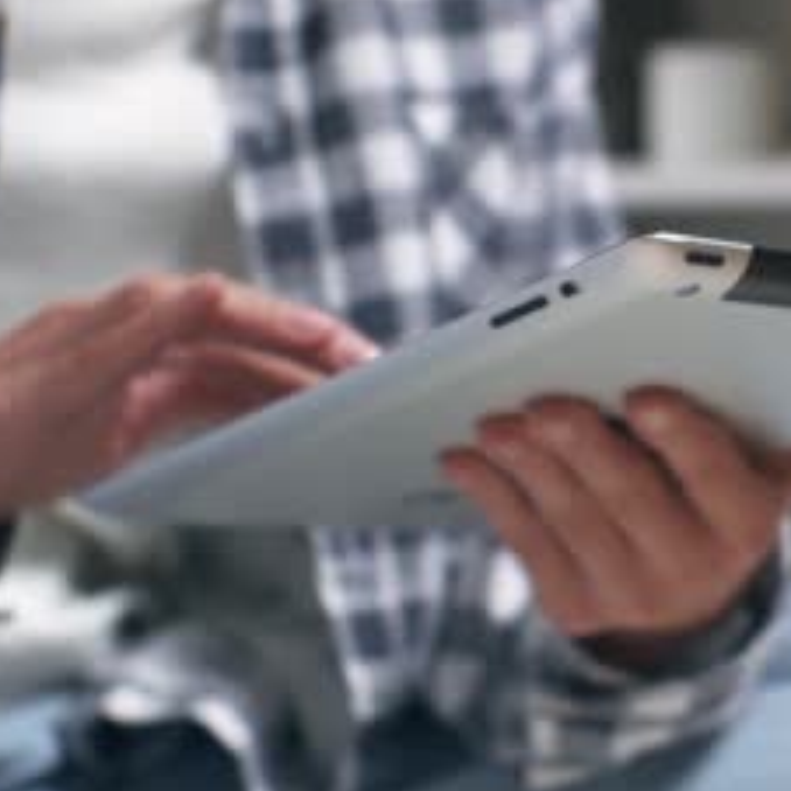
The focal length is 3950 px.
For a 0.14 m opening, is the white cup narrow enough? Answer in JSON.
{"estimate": true}
